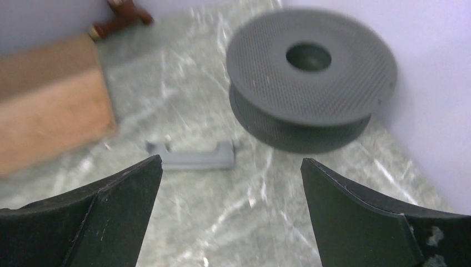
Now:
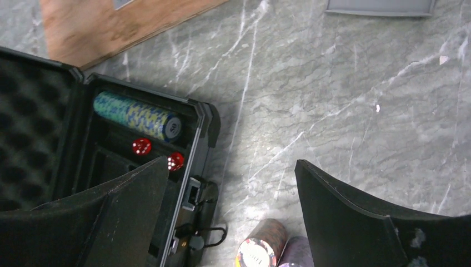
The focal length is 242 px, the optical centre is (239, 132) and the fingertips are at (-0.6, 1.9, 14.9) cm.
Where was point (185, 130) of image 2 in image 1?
out of view
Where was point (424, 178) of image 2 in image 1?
out of view
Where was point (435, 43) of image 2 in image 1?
[242, 188]
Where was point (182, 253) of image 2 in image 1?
out of view
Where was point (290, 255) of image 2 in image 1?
out of view
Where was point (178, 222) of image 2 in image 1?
out of view
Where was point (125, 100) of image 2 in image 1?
out of view
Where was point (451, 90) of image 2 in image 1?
[265, 231]
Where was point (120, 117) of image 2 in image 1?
out of view
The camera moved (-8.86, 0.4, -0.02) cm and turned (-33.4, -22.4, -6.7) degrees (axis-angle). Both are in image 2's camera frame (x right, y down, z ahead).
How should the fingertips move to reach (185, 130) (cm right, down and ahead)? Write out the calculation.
In image 1: out of view, so can't triangulate
Depth by eye ~ 32.0 cm
Right of the camera = (x - centre x) * depth / focal length = (185 - 239) * 32.0 / 242 = -7.1 cm
Down from the camera = (y - centre y) * depth / focal length = (130 - 132) * 32.0 / 242 = -0.3 cm
From the fingertips = (right, down, depth) - fingertips = (-7.1, -0.3, 32.0) - (-0.6, 1.9, 14.9) = (-6.5, -2.2, 17.1) cm
Is that point where the fingertips would close? no
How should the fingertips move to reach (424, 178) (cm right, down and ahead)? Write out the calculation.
In image 1: out of view, so can't triangulate
Depth by eye ~ 24.3 cm
Right of the camera ~ 18.8 cm
Down from the camera ~ 4.7 cm
From the fingertips = (right, down, depth) - fingertips = (18.8, 4.7, 24.3) - (-0.6, 1.9, 14.9) = (19.4, 2.8, 9.4) cm
Is that point where the fingertips would close? no
